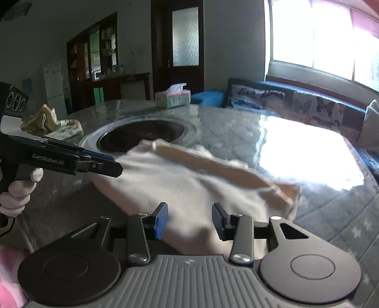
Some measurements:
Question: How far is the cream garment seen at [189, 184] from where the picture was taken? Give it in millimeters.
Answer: 222 mm

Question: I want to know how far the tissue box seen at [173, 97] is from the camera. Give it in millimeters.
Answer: 636 mm

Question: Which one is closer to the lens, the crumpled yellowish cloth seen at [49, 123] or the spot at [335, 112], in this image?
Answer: the crumpled yellowish cloth seen at [49, 123]

